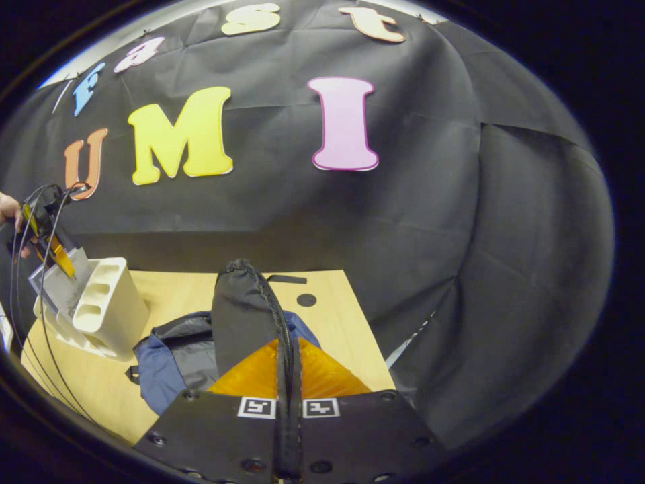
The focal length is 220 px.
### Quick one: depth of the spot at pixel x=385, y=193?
590 millimeters

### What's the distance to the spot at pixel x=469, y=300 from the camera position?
605 millimeters

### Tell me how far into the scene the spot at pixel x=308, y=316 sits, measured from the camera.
536 millimeters

